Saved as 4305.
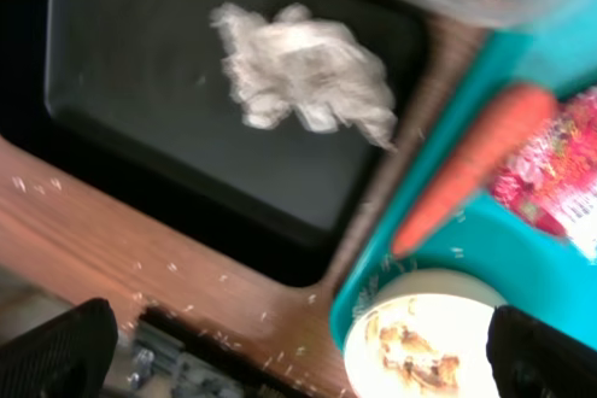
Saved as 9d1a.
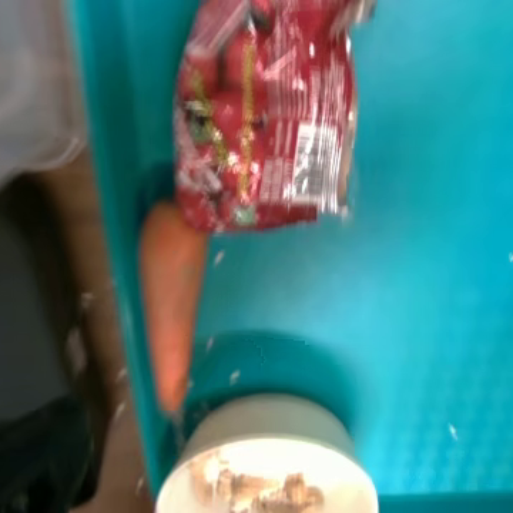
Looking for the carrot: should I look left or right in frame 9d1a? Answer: left
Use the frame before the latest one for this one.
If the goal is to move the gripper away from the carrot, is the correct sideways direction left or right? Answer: left
